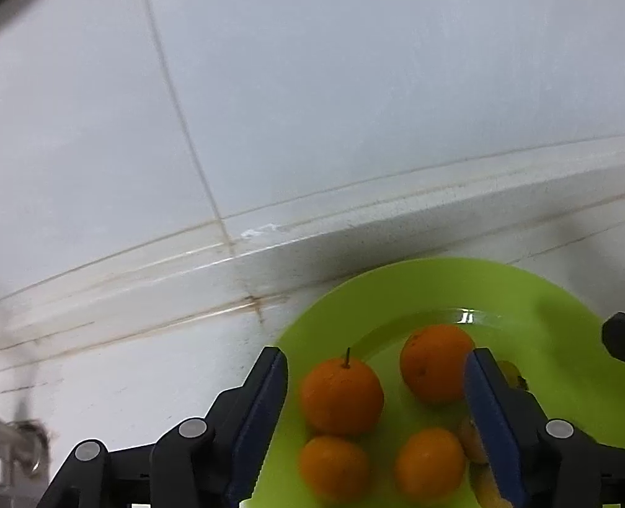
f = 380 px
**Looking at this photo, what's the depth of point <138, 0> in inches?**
5.0

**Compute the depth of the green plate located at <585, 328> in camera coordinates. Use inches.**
6.9

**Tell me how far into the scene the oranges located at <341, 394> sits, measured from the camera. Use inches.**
6.4

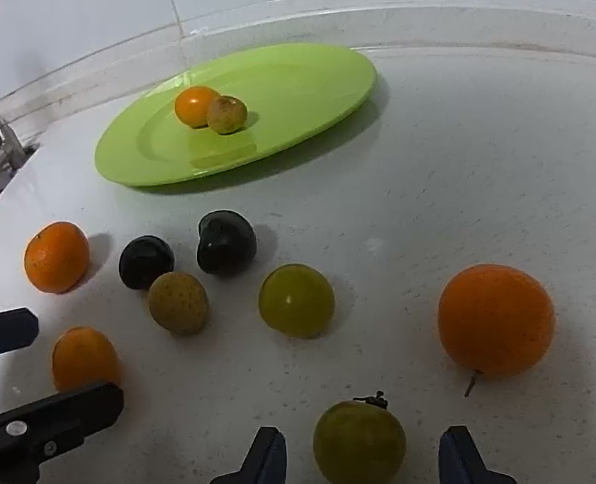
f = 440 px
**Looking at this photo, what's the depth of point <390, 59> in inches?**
14.5

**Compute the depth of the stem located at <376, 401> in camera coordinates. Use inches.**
4.9

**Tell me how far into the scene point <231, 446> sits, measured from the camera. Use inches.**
5.5

